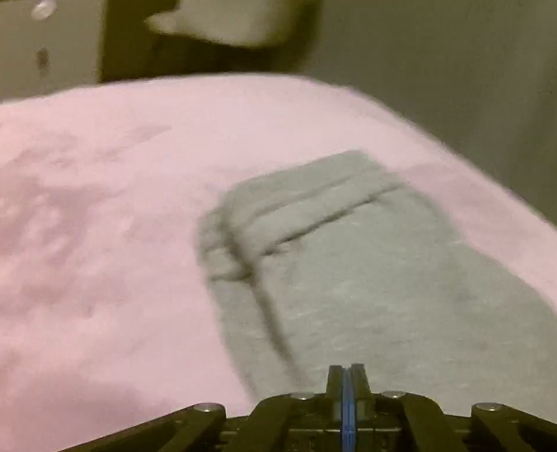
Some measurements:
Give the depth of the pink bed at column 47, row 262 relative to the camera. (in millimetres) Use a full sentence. Seen from the camera, the pink bed at column 47, row 262 lies at a depth of 239mm.
